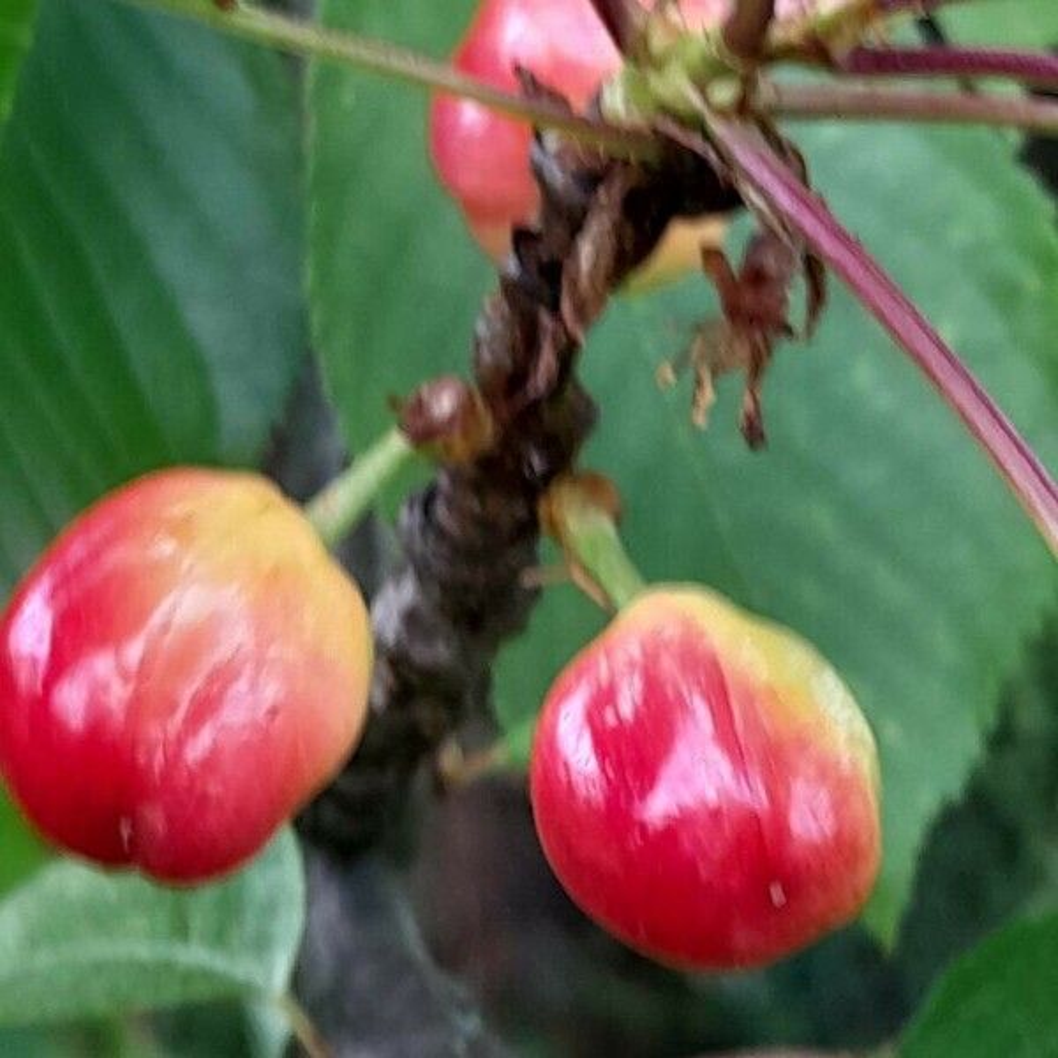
Prompt: Guess how far the unripe cherry located at (707,783) is from the lens. Say it as you would aloud.
Response: Thirteen centimetres.

Prompt: In the actual world, the green stem located at (357,487) is how far from the unripe cherry located at (707,783)? Say it as you would aloud.
Response: Three centimetres.

Prompt: Could you estimate how far the cherry stem located at (593,540) is from the camera? Say it as you would aloud.
Response: Fifteen centimetres.

Prompt: Range to the green stem located at (357,487)? Say it as you would aloud.
Response: Fifteen centimetres.

Prompt: What's the camera depth reading for the spot at pixel (543,376)? Say it as you would aloud.
Response: Fifteen centimetres.

Prompt: How far away does the spot at pixel (639,820) sit from the point where this was shot? Say it as you would aloud.
Response: Thirteen centimetres.

Prompt: Let me know the depth of the spot at pixel (715,651). Say it as you would aloud.
Response: Fourteen centimetres.

Prompt: Next, the distance between the spot at pixel (755,341) and the cherry stem located at (593,540). Say it as you would aloud.
Response: Two centimetres.

